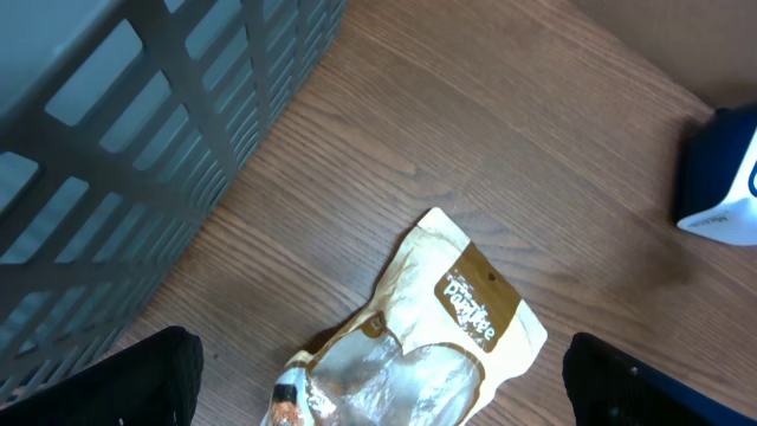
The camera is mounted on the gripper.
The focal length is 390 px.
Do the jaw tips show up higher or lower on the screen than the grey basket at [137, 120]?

Lower

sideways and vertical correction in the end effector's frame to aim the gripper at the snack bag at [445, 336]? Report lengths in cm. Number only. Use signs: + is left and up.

(-5.1, -14.1)

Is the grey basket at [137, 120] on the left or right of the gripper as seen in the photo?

left

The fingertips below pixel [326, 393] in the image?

No

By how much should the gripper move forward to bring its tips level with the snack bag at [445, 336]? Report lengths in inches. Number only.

6.0

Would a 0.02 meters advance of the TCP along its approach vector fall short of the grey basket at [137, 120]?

Yes

